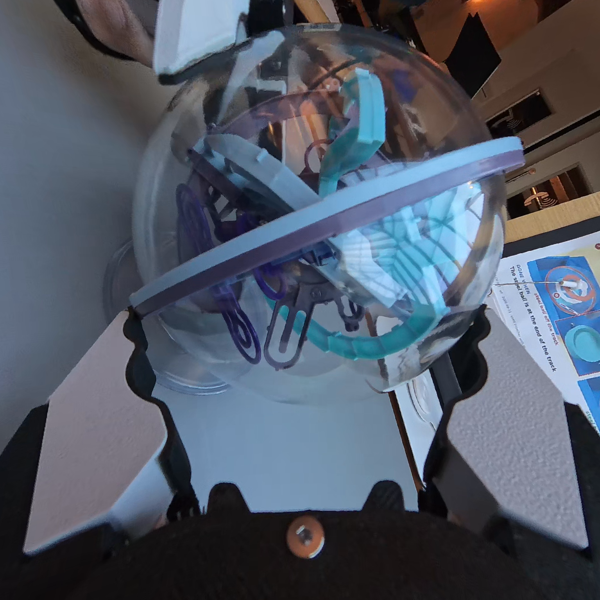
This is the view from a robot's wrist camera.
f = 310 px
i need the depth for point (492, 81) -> About 4314 mm.
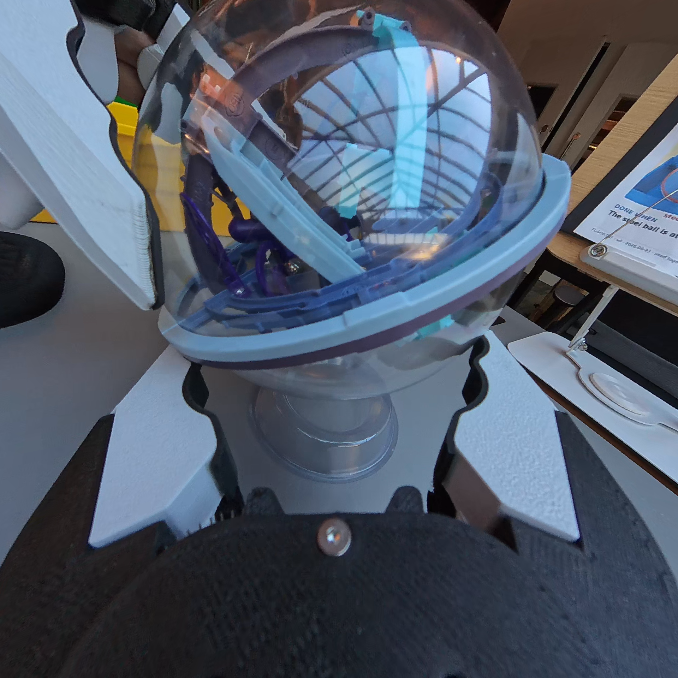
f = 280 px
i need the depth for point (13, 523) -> About 121 mm.
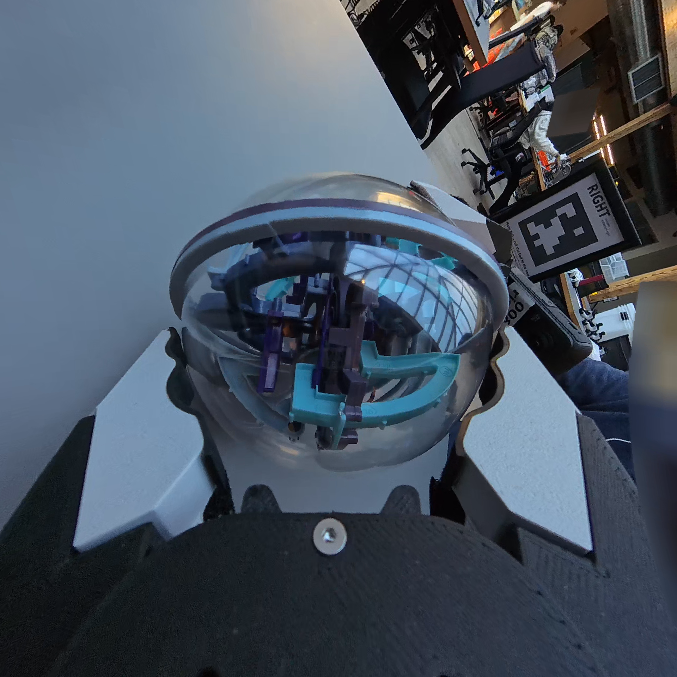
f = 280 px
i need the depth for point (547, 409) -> About 79 mm.
